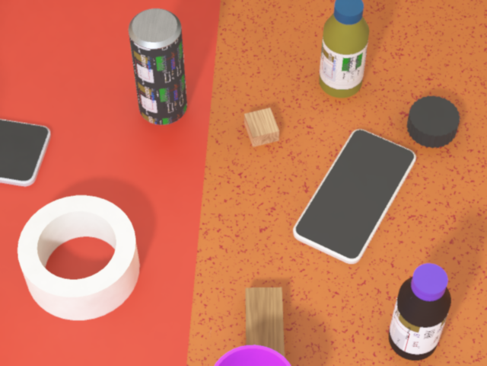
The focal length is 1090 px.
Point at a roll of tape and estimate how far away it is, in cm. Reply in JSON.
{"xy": [67, 227], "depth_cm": 108.1}
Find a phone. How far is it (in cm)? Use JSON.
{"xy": [354, 196], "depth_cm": 111.9}
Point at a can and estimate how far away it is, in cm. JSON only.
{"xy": [158, 65], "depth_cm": 109.2}
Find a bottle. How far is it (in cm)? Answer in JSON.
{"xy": [420, 313], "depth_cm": 95.4}
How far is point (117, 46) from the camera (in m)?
1.242
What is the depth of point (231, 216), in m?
1.115
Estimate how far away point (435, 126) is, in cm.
115.1
